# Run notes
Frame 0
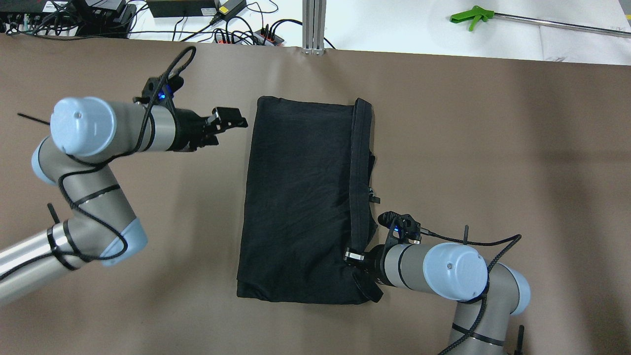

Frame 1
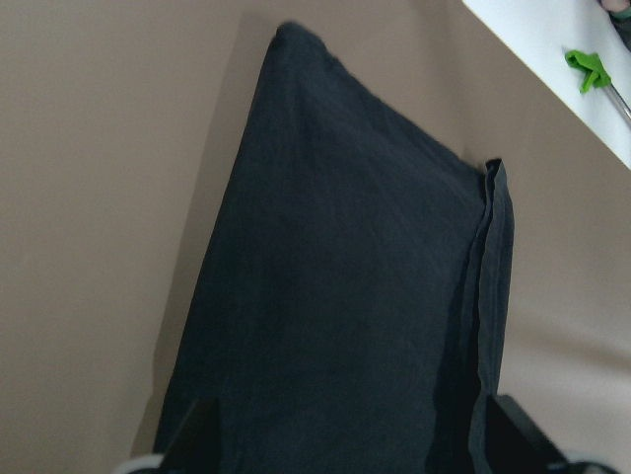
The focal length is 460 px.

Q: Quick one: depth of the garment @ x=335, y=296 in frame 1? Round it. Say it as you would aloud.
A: thirteen inches
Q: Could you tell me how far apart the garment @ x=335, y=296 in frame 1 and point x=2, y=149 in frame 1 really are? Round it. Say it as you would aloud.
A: nine inches
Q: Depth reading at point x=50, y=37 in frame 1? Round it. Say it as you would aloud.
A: ten inches
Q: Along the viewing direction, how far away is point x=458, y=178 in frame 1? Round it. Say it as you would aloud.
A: eighteen inches
